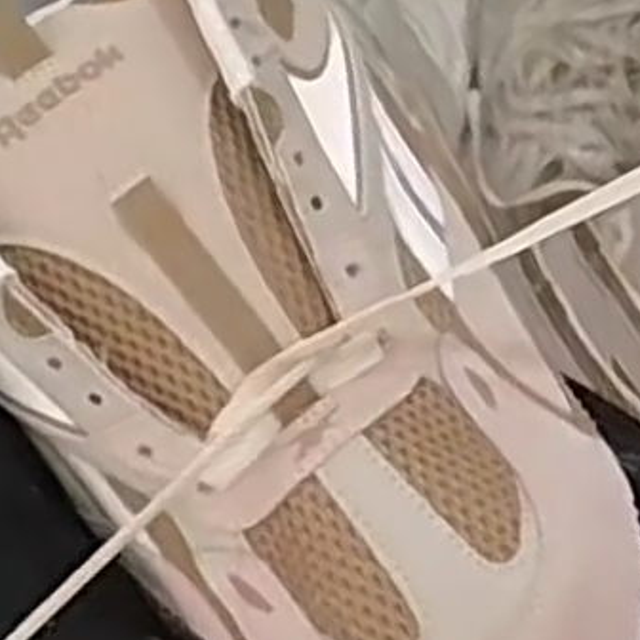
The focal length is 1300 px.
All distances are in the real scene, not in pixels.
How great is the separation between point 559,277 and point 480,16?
210 millimetres

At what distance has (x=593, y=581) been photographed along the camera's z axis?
28.4 cm

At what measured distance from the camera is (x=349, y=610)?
280mm

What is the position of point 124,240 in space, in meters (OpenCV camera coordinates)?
(-0.044, -0.018, 0.298)

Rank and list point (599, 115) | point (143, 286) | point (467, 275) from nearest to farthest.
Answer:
point (143, 286)
point (467, 275)
point (599, 115)

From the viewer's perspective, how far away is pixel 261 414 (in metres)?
0.29

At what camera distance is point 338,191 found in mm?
311

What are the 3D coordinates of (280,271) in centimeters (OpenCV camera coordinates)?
(-0.9, -1.1, 30.0)

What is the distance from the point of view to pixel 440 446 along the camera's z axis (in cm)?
29.0

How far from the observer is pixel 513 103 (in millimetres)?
710

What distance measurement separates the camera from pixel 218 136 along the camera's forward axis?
303mm

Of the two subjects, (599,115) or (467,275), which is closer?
(467,275)

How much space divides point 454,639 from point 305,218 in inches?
3.97

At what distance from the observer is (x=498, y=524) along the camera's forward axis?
280mm

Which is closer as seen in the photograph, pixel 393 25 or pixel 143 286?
pixel 143 286

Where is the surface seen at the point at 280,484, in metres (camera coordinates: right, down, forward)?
(-0.009, 0.037, 0.292)

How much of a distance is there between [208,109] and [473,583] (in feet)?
0.41

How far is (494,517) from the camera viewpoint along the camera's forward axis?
0.28 metres

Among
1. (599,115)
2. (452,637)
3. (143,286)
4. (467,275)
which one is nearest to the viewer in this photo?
(452,637)

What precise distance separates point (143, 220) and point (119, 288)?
0.054 ft

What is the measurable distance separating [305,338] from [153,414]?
38 mm

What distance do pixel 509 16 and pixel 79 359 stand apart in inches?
19.70
